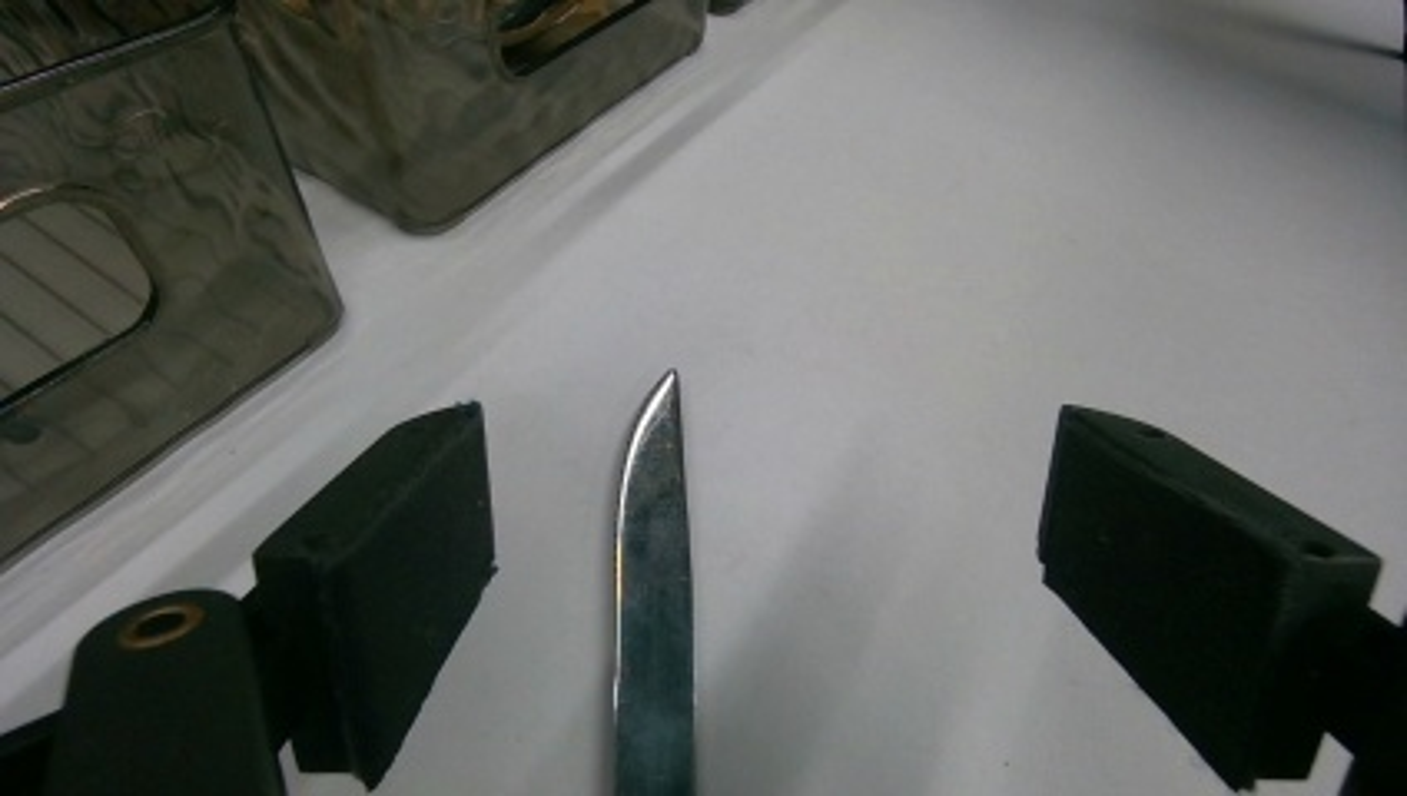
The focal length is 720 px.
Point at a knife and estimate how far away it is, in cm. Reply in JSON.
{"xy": [652, 582], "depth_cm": 14.4}
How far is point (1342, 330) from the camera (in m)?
0.218
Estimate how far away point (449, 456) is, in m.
0.085
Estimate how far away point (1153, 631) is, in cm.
7.7
